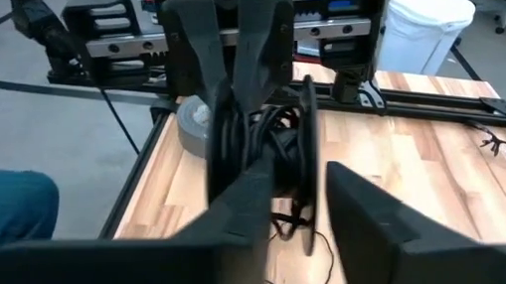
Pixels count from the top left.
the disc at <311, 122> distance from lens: 5 inches.
